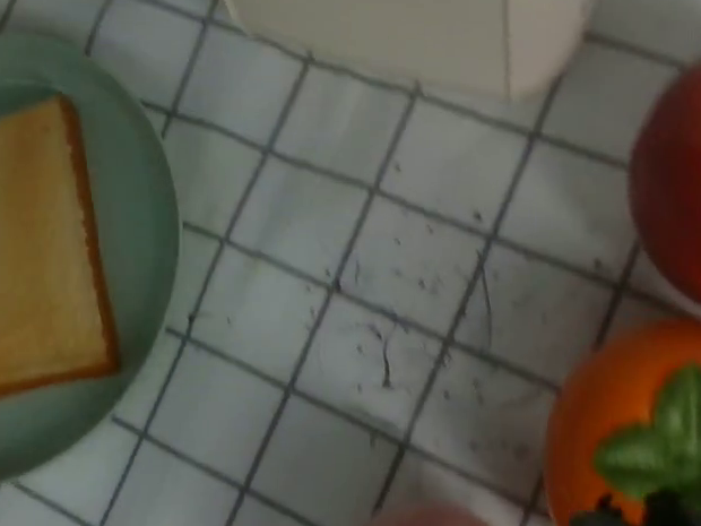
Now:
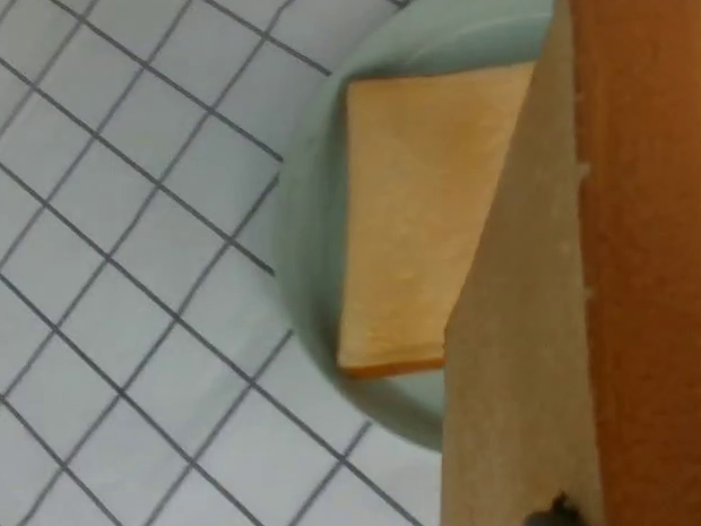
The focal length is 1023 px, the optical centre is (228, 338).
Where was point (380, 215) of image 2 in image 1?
out of view
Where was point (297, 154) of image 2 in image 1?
out of view
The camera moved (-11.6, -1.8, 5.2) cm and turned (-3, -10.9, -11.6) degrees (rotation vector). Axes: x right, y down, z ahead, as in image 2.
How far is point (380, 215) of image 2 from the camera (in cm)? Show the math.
Same point in image 1: out of view, so can't triangulate
Estimated depth ~ 38.1 cm
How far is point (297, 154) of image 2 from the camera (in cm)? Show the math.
Same point in image 1: out of view, so can't triangulate
Estimated depth ~ 41.8 cm
